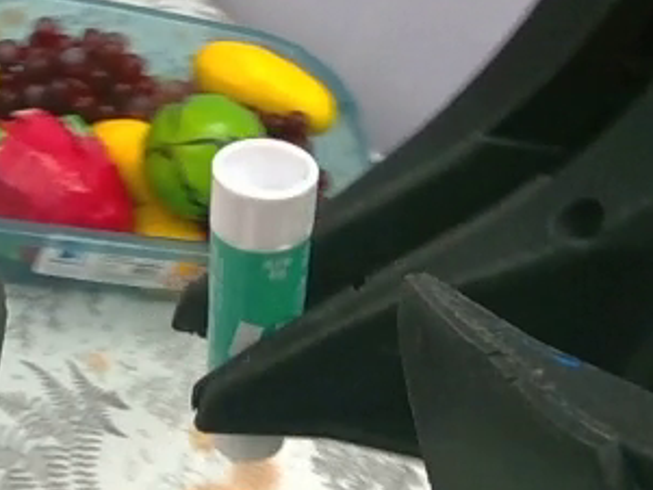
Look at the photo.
Which one is closer up, the stick at 261,246 or the point at 246,3? Reply in plain English.
Answer: Looking at the stick at 261,246 and the point at 246,3, the camera sits closer to the stick at 261,246.
Roughly how far is the point at 489,46 from the stick at 261,246 in the actual scene, in inches? Reply in plain English.
Answer: Measured point to point, the point at 489,46 and the stick at 261,246 are 24.6 inches apart.
camera to the point at 20,46 distance pls
I need it in inches. Reply in plain English.
Answer: The point at 20,46 is at a depth of 23.5 inches.
When you look at this photo, can you tell me which of the two, the point at 395,246 or the point at 489,46, is positioned farther away from the camera that took it? Reply in plain English.
Answer: For the point at 395,246 versus the point at 489,46, the deeper object is the point at 489,46.
Is the camera closer to the point at 20,482 than to the point at 447,391?
Answer: No
From the camera's point of view, is the point at 391,443 more than 4 inches away?
Answer: Yes
